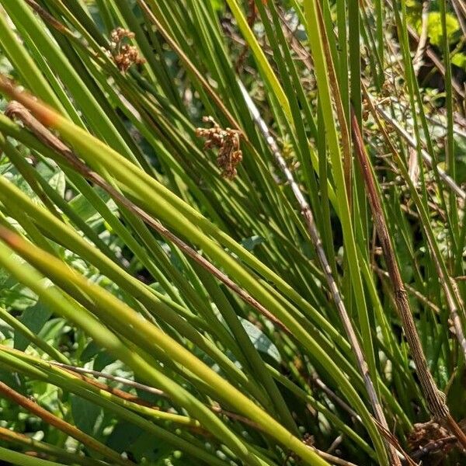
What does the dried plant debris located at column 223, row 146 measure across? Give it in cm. 1.8 centimetres
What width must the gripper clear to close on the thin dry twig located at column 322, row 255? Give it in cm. 0.3 centimetres
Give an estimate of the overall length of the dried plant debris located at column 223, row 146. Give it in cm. 3.1 centimetres
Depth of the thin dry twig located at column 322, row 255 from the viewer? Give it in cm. 54.7 centimetres
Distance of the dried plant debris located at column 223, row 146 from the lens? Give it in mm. 527 millimetres
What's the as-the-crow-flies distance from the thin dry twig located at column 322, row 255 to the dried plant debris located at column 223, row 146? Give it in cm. 7.5 centimetres
